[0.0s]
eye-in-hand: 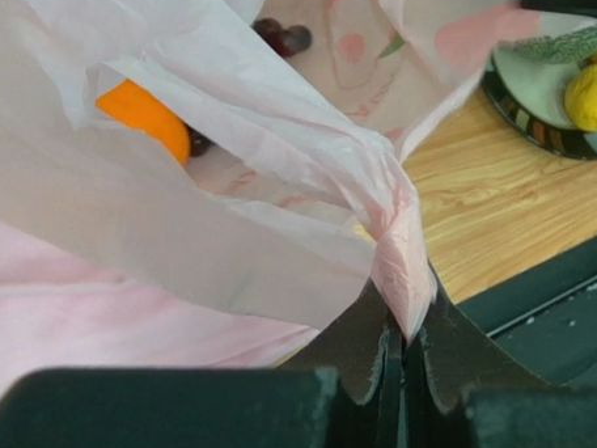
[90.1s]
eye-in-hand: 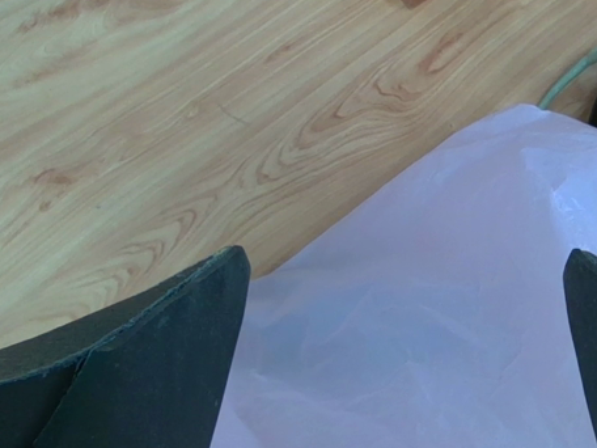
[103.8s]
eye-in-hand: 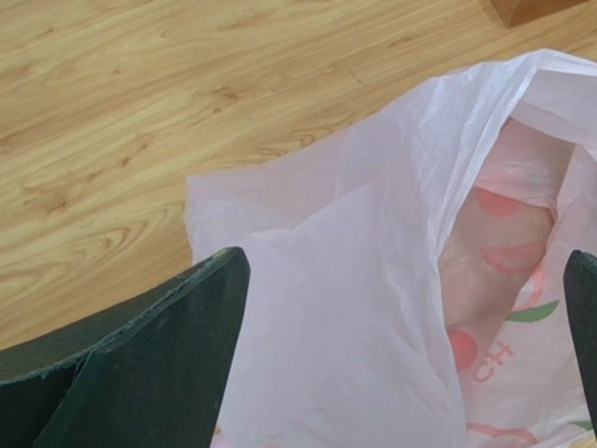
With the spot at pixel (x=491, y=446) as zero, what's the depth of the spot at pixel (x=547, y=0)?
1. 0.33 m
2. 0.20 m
2. 0.20 m

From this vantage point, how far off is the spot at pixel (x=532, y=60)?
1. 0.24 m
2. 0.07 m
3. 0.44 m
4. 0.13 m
1. 0.24 m

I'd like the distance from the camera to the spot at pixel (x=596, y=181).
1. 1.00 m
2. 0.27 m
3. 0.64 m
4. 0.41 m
4. 0.41 m

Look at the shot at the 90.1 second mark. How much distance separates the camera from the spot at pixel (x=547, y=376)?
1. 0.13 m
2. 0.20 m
2. 0.20 m

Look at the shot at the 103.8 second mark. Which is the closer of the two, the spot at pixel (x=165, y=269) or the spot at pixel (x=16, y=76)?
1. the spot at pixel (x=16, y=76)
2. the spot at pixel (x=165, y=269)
2. the spot at pixel (x=165, y=269)

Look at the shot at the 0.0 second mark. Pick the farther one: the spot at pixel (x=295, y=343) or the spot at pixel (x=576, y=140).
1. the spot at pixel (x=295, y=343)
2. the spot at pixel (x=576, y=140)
2. the spot at pixel (x=576, y=140)

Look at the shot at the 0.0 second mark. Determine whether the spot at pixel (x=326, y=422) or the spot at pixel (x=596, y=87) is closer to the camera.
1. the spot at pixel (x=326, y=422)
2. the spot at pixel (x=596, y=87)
1. the spot at pixel (x=326, y=422)

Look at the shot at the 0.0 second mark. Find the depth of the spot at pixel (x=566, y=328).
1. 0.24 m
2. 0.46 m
2. 0.46 m

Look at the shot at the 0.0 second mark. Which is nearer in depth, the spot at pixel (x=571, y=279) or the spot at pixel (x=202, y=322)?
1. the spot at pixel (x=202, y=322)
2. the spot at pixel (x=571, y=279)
1. the spot at pixel (x=202, y=322)

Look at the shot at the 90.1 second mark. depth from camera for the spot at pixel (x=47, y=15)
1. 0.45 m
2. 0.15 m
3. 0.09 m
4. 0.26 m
1. 0.45 m

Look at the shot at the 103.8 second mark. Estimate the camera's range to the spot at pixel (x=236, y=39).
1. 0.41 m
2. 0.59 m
2. 0.59 m

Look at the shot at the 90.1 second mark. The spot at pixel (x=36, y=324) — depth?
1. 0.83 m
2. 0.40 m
2. 0.40 m

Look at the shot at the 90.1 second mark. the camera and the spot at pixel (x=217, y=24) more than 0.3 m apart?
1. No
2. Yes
2. Yes

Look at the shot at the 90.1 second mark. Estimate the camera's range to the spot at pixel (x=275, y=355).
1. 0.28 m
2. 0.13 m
1. 0.28 m

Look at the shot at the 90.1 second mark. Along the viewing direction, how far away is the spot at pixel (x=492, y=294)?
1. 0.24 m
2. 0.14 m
1. 0.24 m

